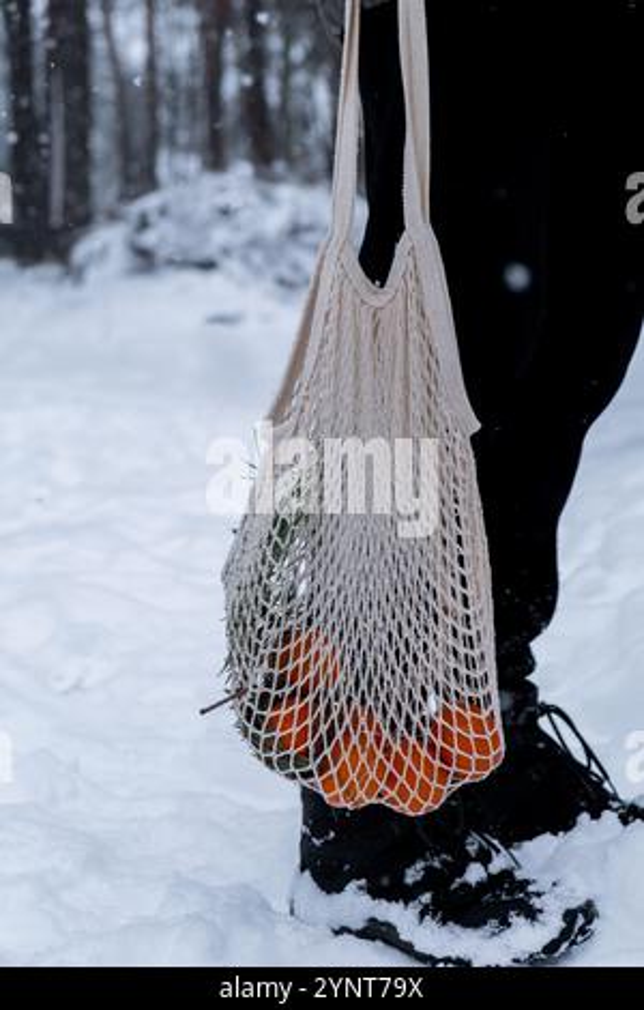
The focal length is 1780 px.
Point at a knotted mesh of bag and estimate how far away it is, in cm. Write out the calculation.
Pixel: (366, 566)
Endpoints: (353, 252), (366, 802)
Span in the image = √((366 - 353)² + (802 - 252)²) = 550 px
True span ≈ 44.4 cm
Distance = focal length × true span / span in the image = 1780 × 44.4 / 550 = 143.7 cm
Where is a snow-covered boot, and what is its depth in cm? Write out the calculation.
Pixel: (430, 888)
Endpoints: (301, 849), (589, 935)
Span in the image = √((589 - 301)² + (935 - 849)²) = 301 px
True span ≈ 25.5 cm
Distance = focal length × true span / span in the image = 1780 × 25.5 / 301 = 150.8 cm
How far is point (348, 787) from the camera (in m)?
1.444
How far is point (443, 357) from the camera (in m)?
1.401
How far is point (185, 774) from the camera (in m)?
1.911
